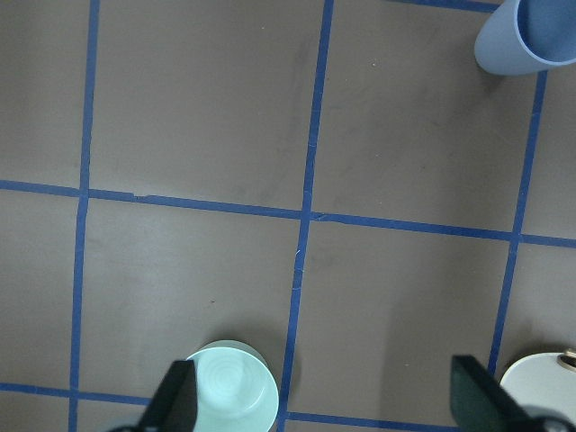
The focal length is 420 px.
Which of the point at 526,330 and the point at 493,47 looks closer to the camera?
the point at 493,47

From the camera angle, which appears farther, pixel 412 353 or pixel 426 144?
pixel 412 353

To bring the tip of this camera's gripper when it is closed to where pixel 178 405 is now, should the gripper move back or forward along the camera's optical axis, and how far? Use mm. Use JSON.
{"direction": "back", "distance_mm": 37}

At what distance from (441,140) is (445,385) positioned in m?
0.280

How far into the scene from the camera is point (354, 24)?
433 mm

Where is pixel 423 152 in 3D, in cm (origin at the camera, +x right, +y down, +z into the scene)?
(14.4, -6.8, 45.0)

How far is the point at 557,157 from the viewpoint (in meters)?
0.452

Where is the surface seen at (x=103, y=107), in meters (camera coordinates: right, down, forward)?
(-0.197, -0.115, 0.443)

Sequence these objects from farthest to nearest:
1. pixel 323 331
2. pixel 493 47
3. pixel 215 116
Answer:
pixel 323 331 → pixel 215 116 → pixel 493 47

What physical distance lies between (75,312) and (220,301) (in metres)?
0.164

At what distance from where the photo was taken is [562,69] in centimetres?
44.0

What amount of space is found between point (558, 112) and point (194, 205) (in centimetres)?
40.3

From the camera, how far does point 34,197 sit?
1.492 ft

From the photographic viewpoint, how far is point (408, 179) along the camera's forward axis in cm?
45.4

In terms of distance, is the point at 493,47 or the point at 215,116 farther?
the point at 215,116

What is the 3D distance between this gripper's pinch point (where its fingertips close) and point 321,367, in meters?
0.342

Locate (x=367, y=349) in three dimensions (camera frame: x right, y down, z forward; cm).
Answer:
(8.9, 15.3, 47.8)

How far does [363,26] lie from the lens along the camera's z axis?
0.433 m

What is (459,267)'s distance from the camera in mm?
467

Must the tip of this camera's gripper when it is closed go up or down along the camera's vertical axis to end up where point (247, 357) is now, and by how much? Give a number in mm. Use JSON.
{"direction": "down", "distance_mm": 102}

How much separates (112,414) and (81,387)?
0.048 meters

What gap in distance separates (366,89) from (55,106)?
0.330 meters

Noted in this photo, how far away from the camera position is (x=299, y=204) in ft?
1.499

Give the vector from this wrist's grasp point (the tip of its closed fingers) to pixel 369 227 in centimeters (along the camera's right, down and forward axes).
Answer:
(7.6, -4.5, 30.0)

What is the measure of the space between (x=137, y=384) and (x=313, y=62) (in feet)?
1.347

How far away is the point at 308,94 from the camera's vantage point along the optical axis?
442 millimetres

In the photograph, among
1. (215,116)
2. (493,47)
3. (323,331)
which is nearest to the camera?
(493,47)
